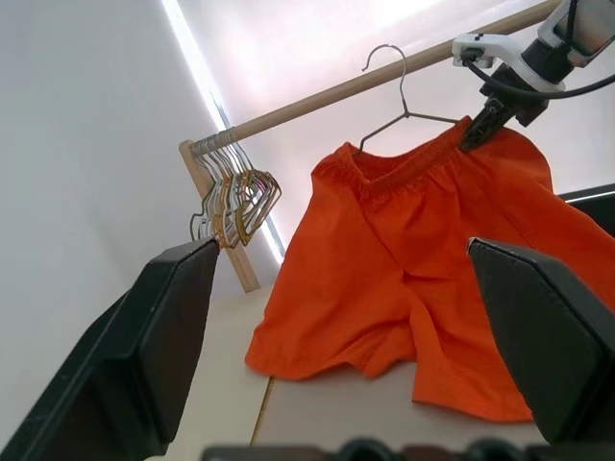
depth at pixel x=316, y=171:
19 inches
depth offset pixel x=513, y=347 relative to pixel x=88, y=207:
-28 inches
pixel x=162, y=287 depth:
3 inches
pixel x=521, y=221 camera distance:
16 inches
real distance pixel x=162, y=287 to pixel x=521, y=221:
17 inches
